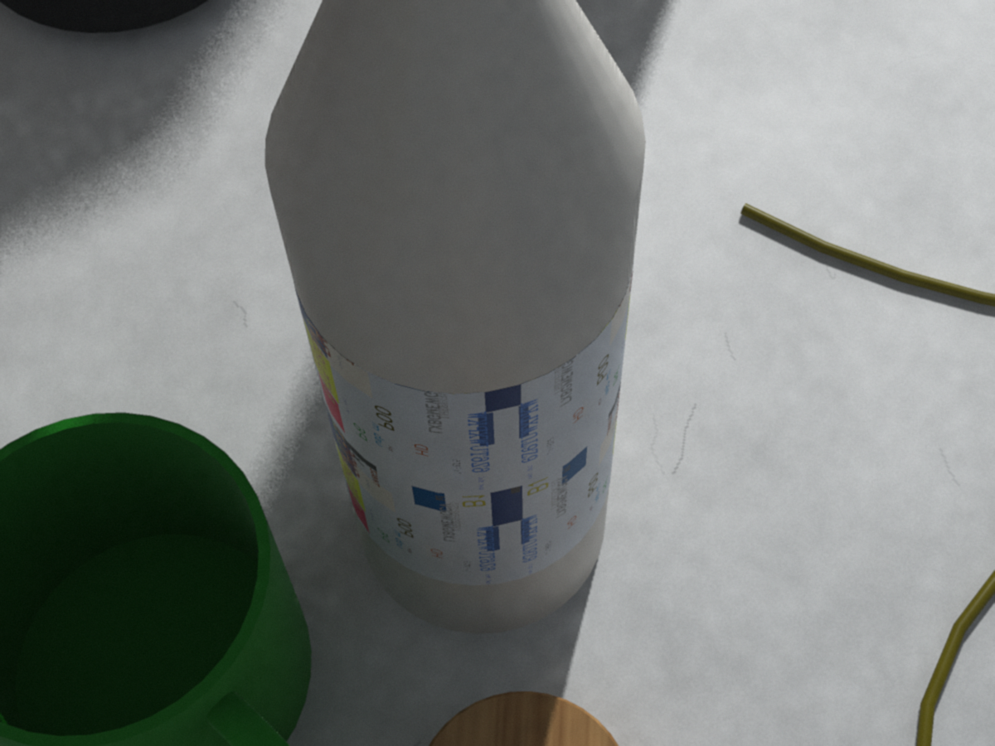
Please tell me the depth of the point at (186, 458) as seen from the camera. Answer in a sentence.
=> That's 398 mm.
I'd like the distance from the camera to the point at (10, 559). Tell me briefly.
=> Depth: 413 mm.
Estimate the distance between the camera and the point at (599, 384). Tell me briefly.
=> Maybe 336 mm.
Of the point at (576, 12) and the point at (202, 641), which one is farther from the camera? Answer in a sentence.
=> The point at (202, 641) is further away.
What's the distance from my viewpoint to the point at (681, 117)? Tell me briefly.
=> About 532 mm.
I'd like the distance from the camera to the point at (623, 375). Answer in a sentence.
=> That's 481 mm.
